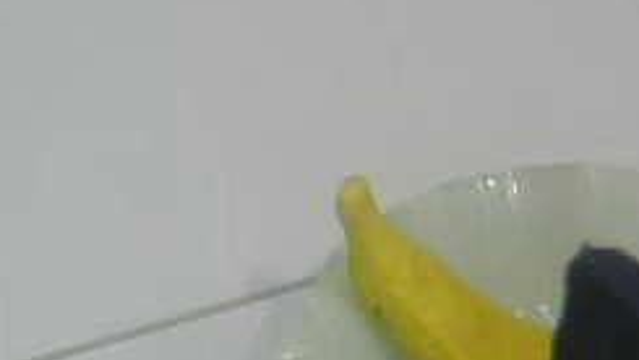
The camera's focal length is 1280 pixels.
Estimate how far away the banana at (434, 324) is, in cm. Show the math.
Physical span ≈ 3.7 cm
Endpoints: (409, 356), (467, 285)
Apparent span = √((467 − 409)² + (356 − 285)²) = 92 px
Distance = focal length × physical span / apparent span = 1280 × 3.7 / 92 = 51.5 cm
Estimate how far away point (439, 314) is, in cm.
51.8
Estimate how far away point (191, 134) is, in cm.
71.5
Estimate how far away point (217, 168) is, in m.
0.689
